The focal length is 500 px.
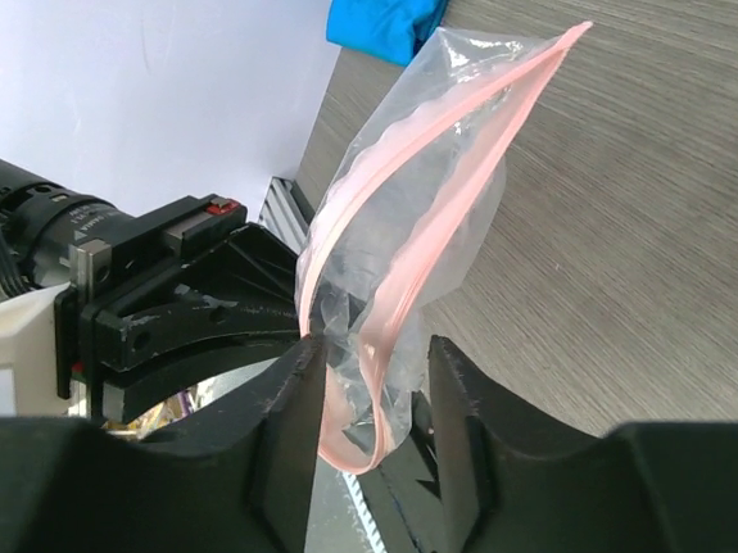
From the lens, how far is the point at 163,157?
74.9cm

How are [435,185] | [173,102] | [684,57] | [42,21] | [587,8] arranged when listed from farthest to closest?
[173,102], [42,21], [587,8], [684,57], [435,185]

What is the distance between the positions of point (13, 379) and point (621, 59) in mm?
362

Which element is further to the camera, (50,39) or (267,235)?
(50,39)

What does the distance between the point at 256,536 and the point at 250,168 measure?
0.787 meters

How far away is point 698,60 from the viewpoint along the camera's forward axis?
0.914ft

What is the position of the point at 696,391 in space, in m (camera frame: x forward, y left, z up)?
(0.263, -0.177, -0.062)

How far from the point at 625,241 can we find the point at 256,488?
29.8cm

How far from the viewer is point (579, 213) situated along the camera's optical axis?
0.336 metres

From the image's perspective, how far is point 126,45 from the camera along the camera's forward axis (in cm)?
64.1

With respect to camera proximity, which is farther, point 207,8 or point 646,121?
point 207,8

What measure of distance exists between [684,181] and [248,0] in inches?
23.11

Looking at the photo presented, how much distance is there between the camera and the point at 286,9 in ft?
2.216

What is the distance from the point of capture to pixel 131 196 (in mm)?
770

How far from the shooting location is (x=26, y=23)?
1.948 ft

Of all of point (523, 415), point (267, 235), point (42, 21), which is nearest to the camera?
point (523, 415)

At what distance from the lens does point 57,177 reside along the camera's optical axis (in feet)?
2.346

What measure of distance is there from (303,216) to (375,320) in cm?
60.9

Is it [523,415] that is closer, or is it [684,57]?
[523,415]

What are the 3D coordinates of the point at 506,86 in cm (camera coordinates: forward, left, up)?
(14.1, -3.9, 5.4)

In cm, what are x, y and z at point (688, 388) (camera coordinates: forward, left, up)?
(26.6, -17.5, -6.1)

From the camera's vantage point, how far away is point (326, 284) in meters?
0.169

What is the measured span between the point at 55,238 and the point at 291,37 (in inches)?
23.15
